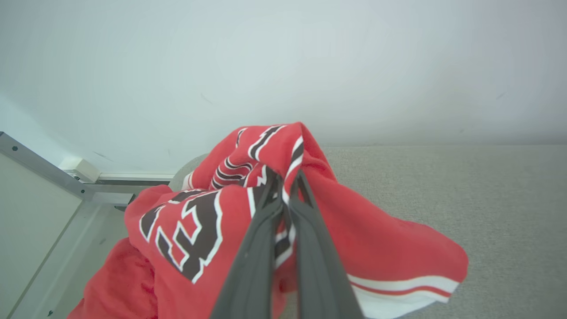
- estimated depth of the spot at pixel (x=385, y=43): 14.0 inches
- 3D dist the spot at pixel (x=385, y=43) to the spot at pixel (x=480, y=110): 10.7 inches
- direct distance the spot at pixel (x=314, y=38)–the spot at pixel (x=205, y=102): 10.2 inches
- closer one (the spot at pixel (x=205, y=102), the spot at pixel (x=113, y=137)): the spot at pixel (x=205, y=102)
- the spot at pixel (x=480, y=110) observed depth: 17.1 inches
- the spot at pixel (x=401, y=115) depth (from camera): 18.2 inches
- camera depth of the spot at pixel (x=314, y=38): 14.1 inches
- camera-to-spot at pixel (x=54, y=207) distance: 25.0 inches
